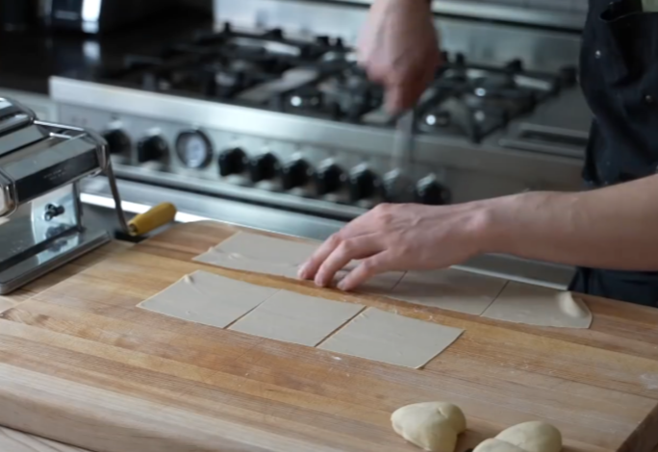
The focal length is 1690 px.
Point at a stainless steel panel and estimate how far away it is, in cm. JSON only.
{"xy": [309, 139], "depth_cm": 238.7}
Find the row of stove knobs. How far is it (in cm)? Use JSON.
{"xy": [291, 172], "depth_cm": 240.2}
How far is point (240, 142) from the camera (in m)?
2.451
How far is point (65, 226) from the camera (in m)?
1.982
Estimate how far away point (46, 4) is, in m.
2.907
